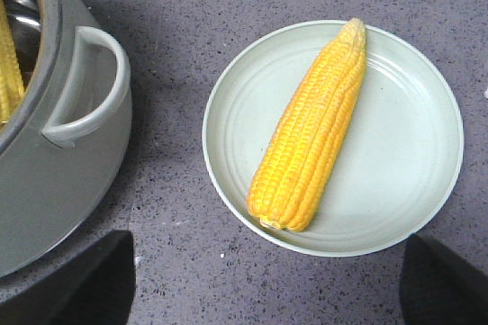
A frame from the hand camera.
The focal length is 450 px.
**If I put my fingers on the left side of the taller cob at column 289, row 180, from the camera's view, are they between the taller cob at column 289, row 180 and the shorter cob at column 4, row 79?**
yes

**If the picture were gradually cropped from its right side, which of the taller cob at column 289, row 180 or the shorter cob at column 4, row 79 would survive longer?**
the shorter cob

